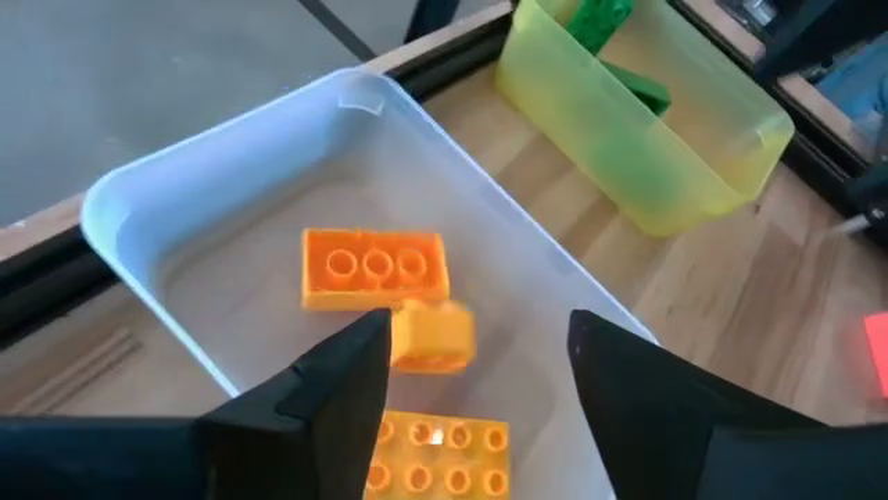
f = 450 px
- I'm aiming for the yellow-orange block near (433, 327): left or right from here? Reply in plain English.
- The answer is left.
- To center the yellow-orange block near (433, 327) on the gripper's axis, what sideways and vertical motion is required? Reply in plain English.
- To line the gripper up with the yellow-orange block near (433, 327) in its own frame, it should move 1.6 cm to the left and 3.7 cm down.
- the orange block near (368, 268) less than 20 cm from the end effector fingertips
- Yes.
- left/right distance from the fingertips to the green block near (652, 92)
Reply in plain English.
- For the green block near (652, 92): 13.8 cm to the right.
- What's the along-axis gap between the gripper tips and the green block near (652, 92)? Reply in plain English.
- 24.8 cm along the approach axis.
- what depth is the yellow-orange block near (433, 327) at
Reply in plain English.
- 18.8 cm.
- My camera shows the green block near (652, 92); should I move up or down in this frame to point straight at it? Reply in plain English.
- Shift up, then it points at the green block near (652, 92).
